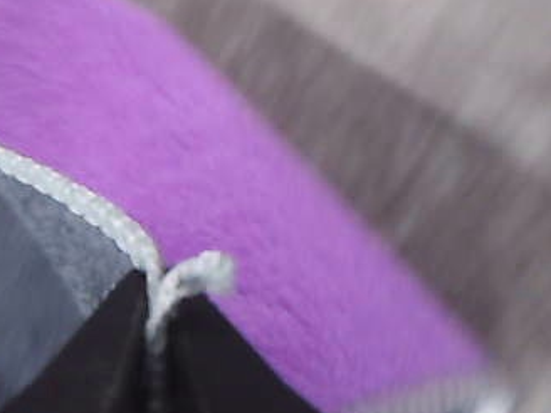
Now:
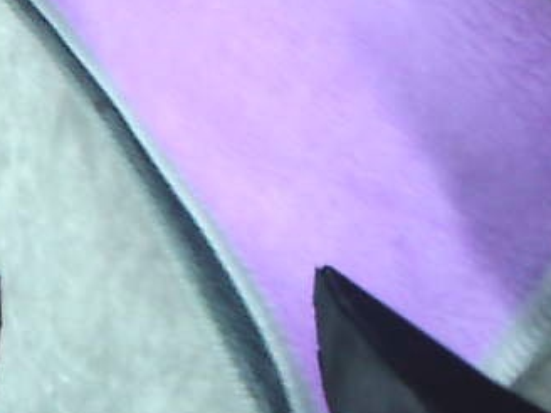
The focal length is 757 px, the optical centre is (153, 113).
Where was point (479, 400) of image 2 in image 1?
on the gripper
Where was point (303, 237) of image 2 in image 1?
out of view
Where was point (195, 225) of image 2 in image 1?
out of view
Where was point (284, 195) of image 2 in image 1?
out of view
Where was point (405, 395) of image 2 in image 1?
on the gripper
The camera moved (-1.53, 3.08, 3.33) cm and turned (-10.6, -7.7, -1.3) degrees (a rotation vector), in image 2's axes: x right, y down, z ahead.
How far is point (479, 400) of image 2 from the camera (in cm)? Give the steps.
Match in image 1: it moves with the camera, so can't triangulate
Depth ≈ 8.3 cm
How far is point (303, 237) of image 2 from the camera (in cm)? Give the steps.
Match in image 1: out of view, so can't triangulate
Depth ≈ 18.9 cm
